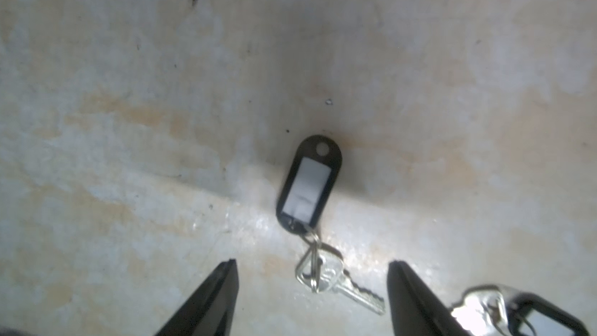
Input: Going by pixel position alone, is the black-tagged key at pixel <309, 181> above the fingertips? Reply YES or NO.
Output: YES
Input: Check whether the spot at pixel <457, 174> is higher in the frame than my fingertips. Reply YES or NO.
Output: YES
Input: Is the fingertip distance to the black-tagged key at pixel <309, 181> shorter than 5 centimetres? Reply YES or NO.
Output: YES
